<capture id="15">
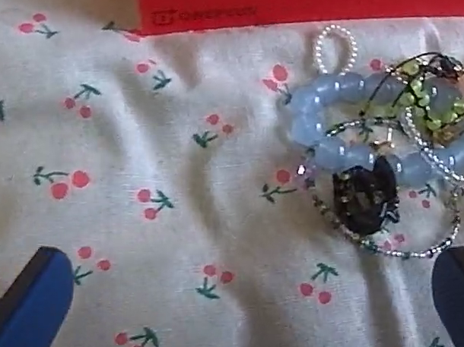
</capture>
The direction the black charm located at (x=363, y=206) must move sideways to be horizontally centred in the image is left.
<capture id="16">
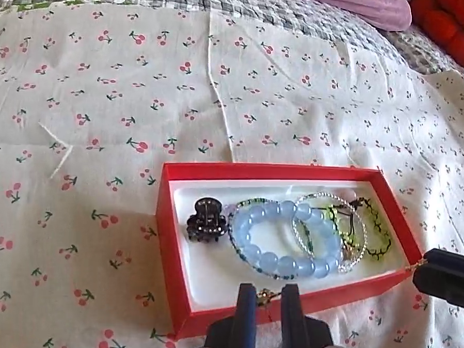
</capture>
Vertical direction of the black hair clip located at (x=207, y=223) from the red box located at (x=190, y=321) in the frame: up
